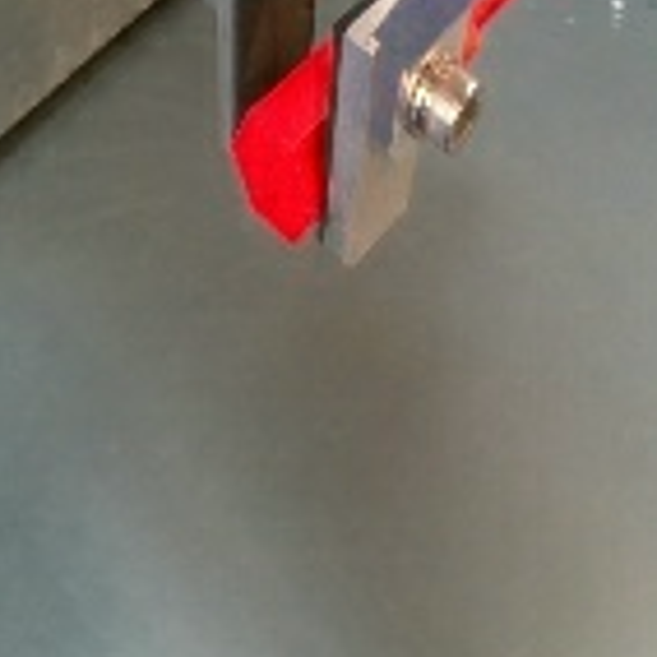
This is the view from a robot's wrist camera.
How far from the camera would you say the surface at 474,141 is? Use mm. 262 millimetres
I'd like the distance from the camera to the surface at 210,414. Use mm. 217 millimetres
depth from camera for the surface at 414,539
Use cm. 20.2 centimetres
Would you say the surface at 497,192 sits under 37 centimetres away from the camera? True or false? true
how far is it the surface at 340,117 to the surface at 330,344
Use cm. 10.1 centimetres
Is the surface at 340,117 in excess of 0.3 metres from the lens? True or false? false
